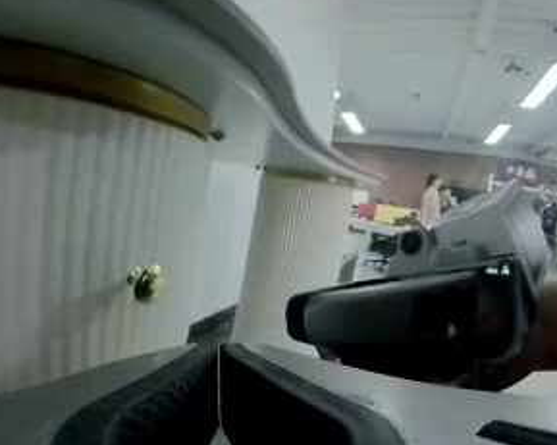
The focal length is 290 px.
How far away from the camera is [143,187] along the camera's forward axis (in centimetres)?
17.3

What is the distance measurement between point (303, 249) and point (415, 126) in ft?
20.581

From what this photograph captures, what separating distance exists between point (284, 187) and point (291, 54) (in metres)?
1.203

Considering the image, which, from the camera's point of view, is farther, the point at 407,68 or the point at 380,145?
the point at 380,145

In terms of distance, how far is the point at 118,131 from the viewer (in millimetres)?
148

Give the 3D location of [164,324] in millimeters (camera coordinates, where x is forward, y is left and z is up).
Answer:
(227, 93, -89)

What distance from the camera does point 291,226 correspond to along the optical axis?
0.750 metres

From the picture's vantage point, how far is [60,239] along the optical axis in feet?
0.429

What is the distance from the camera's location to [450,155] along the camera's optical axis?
233.45 inches

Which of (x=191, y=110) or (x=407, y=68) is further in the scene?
(x=407, y=68)

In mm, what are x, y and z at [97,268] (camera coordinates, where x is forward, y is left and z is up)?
(154, 109, -30)

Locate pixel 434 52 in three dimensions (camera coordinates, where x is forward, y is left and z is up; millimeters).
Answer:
(3080, -1935, 1944)

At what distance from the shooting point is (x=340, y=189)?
764mm

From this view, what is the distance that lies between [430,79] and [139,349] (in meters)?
4.721

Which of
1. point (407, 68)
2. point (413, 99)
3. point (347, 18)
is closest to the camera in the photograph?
point (347, 18)

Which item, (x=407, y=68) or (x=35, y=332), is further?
(x=407, y=68)

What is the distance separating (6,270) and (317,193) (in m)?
0.677

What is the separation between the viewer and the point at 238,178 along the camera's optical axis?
4.168ft

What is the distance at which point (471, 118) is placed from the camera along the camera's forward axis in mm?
4834

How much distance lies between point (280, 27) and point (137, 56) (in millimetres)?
1556

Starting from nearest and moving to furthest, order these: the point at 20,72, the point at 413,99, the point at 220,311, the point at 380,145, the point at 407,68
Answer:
the point at 20,72, the point at 220,311, the point at 407,68, the point at 413,99, the point at 380,145

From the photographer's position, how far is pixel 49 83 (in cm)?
11.2

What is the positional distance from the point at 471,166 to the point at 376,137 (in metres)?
2.075
